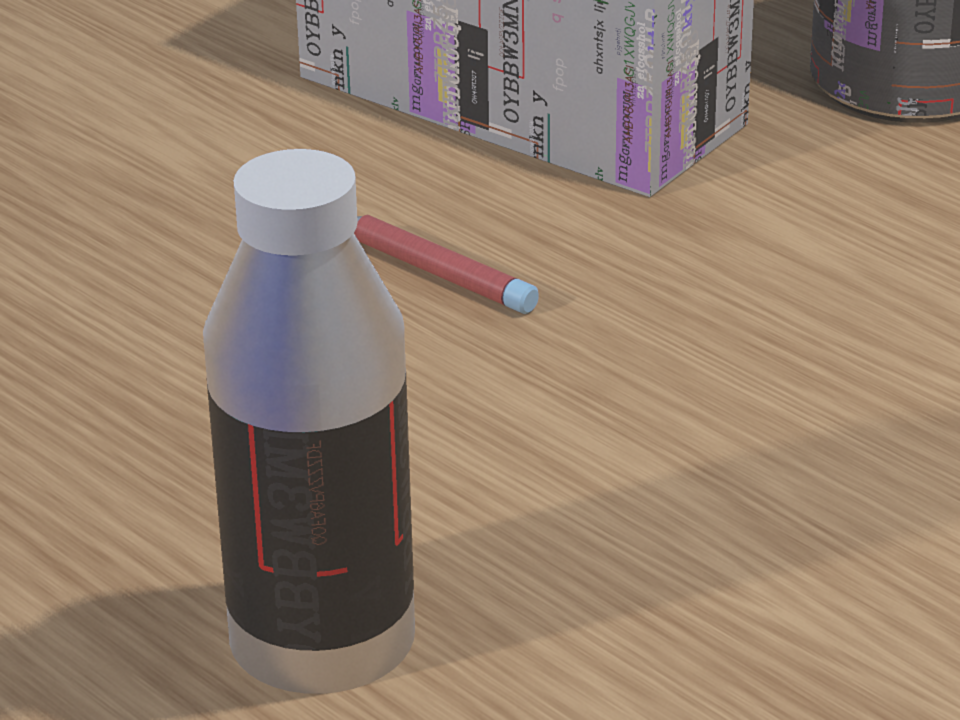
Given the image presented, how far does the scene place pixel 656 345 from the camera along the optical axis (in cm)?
85.4

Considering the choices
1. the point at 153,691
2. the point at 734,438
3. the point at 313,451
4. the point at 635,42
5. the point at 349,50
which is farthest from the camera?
the point at 349,50

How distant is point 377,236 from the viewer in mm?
899

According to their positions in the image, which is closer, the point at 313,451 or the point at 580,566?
the point at 313,451

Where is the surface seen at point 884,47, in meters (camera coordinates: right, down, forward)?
(0.146, -0.112, 0.958)

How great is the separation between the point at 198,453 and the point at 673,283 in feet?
0.581

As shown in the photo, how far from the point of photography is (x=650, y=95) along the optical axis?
910 millimetres

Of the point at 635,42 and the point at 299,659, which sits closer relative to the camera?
the point at 299,659

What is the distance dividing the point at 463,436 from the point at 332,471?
14.2 cm

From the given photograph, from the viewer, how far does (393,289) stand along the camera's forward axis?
88.5 cm

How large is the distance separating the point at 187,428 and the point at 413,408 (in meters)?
0.070

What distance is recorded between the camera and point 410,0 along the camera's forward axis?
95.8cm

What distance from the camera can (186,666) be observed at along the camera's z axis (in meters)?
0.725

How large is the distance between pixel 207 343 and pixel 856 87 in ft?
1.231

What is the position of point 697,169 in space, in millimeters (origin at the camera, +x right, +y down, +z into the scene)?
(78, -68, 949)

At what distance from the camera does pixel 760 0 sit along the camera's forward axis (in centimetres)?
106.2

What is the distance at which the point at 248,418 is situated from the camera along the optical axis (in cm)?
67.0

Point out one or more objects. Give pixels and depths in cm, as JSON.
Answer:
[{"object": "pen", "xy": [447, 264], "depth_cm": 88.2}]
